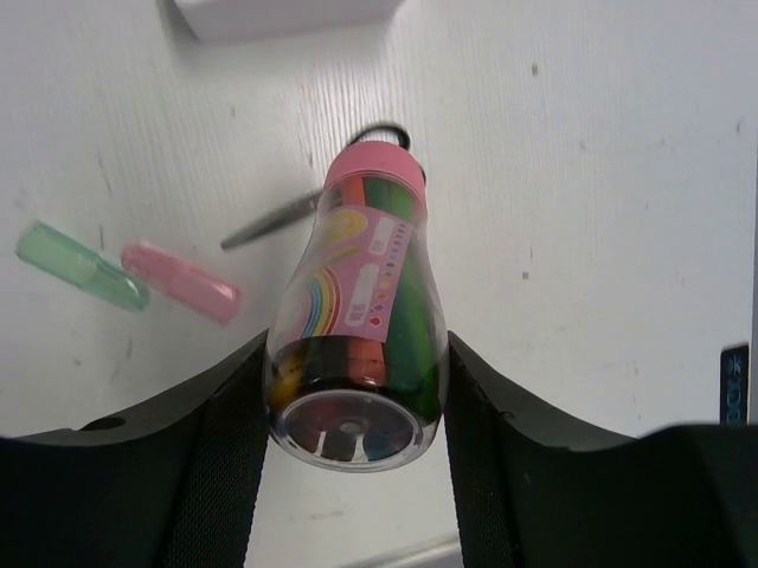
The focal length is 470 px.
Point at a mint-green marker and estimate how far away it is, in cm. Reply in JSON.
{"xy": [43, 247], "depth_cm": 30.4}
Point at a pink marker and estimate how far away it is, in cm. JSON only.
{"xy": [211, 296], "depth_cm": 33.7}
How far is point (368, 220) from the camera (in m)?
0.146
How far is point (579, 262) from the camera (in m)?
0.399
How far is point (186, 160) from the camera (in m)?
0.321
